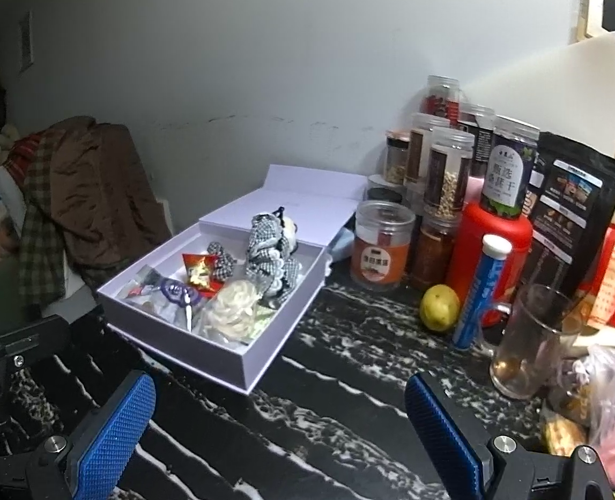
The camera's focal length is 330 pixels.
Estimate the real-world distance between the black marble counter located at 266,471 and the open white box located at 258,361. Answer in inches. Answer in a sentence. A straight line from the black marble counter located at 266,471 to the open white box located at 258,361 would be 4.5 inches long.
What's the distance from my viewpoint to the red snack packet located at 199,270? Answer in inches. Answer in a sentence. The red snack packet located at 199,270 is at a depth of 16.9 inches.
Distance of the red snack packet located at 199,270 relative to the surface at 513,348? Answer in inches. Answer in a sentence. The real-world distance between the surface at 513,348 and the red snack packet located at 199,270 is approximately 15.8 inches.
